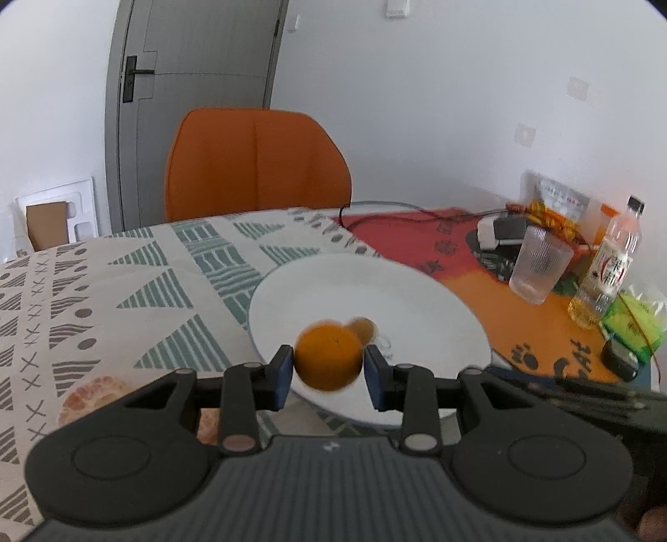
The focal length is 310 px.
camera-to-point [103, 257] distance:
30.7 centimetres
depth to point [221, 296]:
29.3 centimetres
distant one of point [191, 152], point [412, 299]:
point [191, 152]
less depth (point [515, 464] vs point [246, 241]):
point [515, 464]
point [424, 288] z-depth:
31.4 centimetres
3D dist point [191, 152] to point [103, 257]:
34.5 centimetres
